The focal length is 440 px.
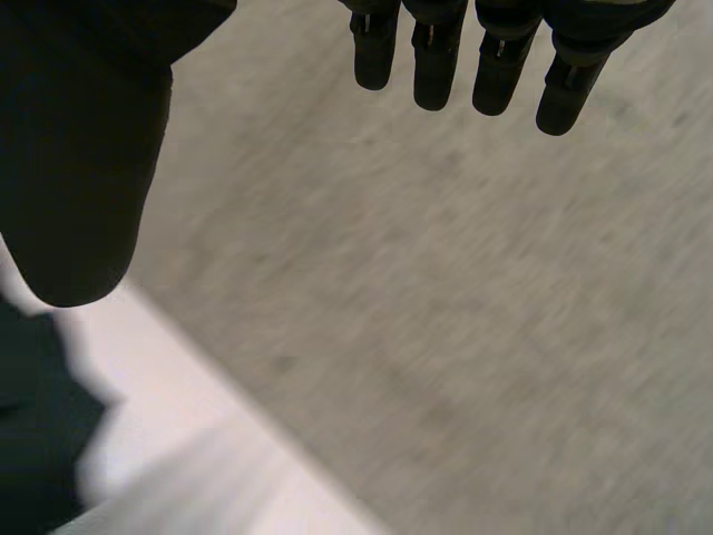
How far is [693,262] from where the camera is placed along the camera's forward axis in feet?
1.55

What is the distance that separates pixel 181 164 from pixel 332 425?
0.40 m

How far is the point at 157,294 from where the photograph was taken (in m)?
0.59

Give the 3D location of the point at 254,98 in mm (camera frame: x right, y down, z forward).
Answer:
(-127, -214, 567)

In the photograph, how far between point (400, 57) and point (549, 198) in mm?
245

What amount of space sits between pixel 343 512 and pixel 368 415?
0.361 feet

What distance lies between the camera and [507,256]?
51.1cm

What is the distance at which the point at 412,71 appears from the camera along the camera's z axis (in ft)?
1.73

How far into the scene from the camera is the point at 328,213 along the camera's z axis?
0.55 meters

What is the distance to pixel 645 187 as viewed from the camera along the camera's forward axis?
48.1 cm

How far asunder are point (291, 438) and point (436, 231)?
0.31m

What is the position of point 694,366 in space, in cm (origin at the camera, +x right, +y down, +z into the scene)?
(37.3, 11.2, 47.4)

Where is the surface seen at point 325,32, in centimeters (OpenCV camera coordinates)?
(-3.4, -29.0, 54.8)

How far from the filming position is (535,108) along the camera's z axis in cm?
50.5

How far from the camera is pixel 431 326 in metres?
0.53

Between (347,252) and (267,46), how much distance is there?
0.29 meters

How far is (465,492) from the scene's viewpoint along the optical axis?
0.52 m

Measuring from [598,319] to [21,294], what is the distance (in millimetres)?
605
